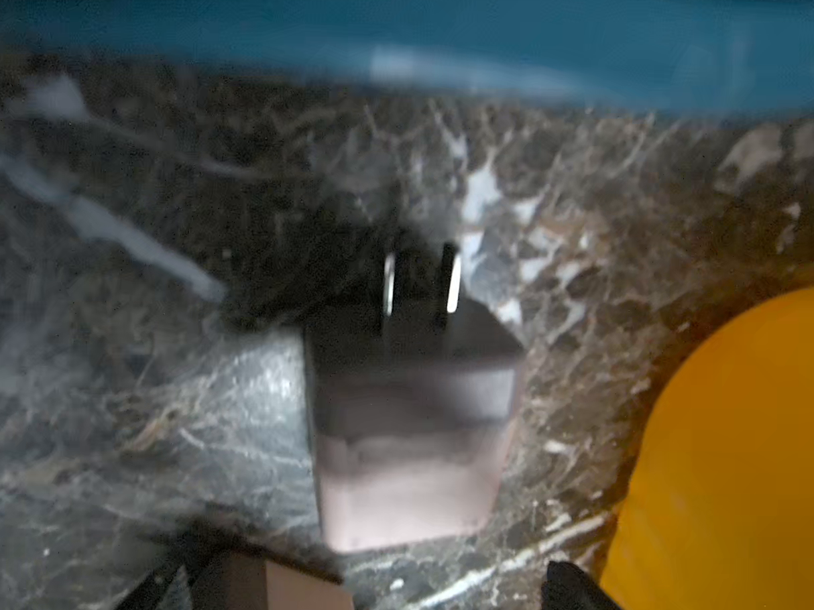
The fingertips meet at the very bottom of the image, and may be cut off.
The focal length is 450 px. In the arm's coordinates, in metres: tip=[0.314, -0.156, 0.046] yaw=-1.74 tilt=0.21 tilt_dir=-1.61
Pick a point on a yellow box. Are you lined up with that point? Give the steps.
Yellow box: pixel (806, 458)
Spot straight below the gripper: (338, 480)
Error right in the picture ≈ 0.090 m
Error up in the picture ≈ 0.026 m
Picture right, in the arm's axes = (cos(yaw), sin(yaw)) = (cos(-1.74), sin(-1.74)) = (-0.168, -0.986)
Picture up, in the arm's axes = (-sin(yaw), cos(yaw)) = (0.986, -0.168)
Move = error right × picture right + error up × picture up = 0.090 × (-0.168, -0.986) + 0.026 × (0.986, -0.168) = (0.011, -0.093) m
Target = tip + move = (0.314, -0.156) + (0.011, -0.093) = (0.325, -0.249) m
Distance to move = √(0.011² + (-0.093)²) = 0.094 m
Lined up (within 0.02 m)? 0.094 ≥ 0.02, so no
